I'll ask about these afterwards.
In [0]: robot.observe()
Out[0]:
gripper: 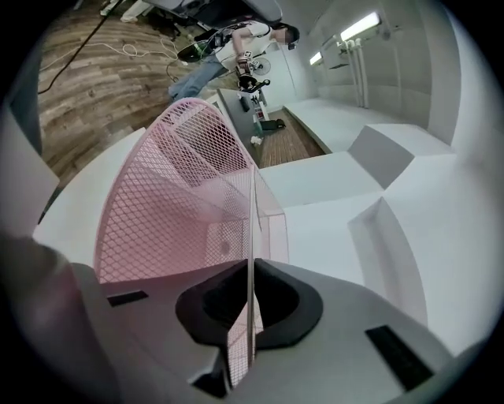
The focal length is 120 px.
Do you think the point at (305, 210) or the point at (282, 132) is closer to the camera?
the point at (305, 210)

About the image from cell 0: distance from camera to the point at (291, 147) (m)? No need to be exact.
1.4 meters

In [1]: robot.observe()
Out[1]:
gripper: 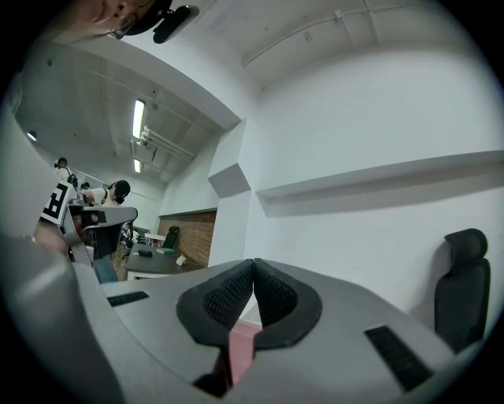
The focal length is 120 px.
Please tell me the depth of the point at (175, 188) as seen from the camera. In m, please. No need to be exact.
3.2 meters

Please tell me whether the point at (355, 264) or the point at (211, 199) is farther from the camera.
the point at (211, 199)

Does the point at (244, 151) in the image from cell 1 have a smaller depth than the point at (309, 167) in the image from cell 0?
no

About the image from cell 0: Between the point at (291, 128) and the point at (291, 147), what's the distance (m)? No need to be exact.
0.9 meters

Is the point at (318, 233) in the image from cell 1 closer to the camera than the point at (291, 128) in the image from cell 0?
yes

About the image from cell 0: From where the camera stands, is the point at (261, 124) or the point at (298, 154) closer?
the point at (298, 154)

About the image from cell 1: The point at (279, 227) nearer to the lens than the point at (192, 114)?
yes

